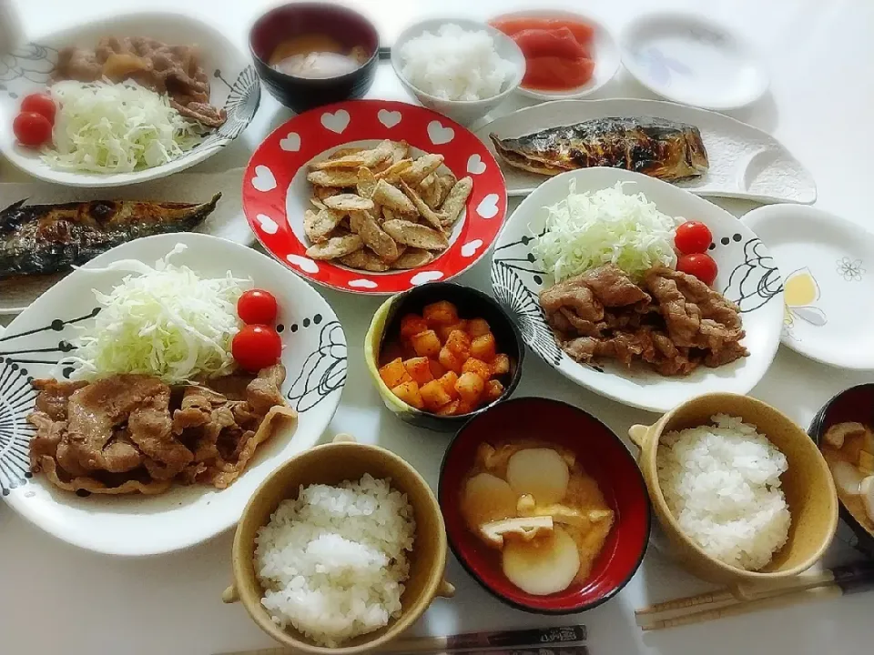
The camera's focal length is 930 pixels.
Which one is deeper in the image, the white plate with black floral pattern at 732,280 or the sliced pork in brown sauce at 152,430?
white plate with black floral pattern
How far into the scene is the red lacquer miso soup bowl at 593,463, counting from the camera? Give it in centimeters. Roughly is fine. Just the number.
59
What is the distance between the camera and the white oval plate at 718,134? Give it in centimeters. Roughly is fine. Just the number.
85
